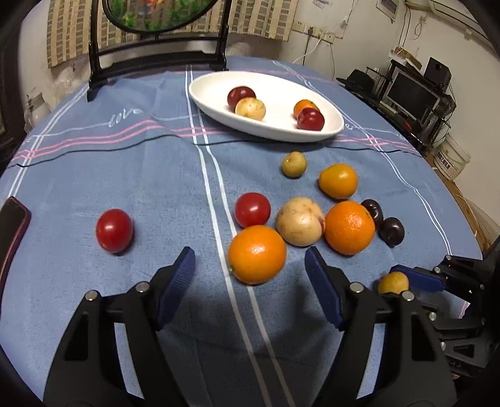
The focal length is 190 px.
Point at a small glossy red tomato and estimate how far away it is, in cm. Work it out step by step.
Position in the image: (252, 208)
Edge pixels: (234, 212), (270, 205)
Span in pixels = sqrt((270 - 234)^2 + (212 - 205)^2) = 37 px
Real span ≈ 2.8 cm
Distance from the camera = focal length * real span / span in pixels = 190 * 2.8 / 37 = 14.4 cm
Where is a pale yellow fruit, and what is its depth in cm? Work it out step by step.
Position in the image: (294, 164)
Edge pixels: (286, 176), (301, 153)
Span in pixels = sqrt((301 - 286)^2 + (176 - 153)^2) = 27 px
Real span ≈ 2.9 cm
Distance from the camera = focal length * real span / span in pixels = 190 * 2.9 / 27 = 20.4 cm
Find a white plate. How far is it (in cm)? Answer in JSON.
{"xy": [209, 91], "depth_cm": 28.5}
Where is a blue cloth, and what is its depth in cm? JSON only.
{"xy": [262, 345], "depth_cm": 9.5}
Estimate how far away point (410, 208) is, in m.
0.204
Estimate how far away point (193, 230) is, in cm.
14.3
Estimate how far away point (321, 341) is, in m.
0.099
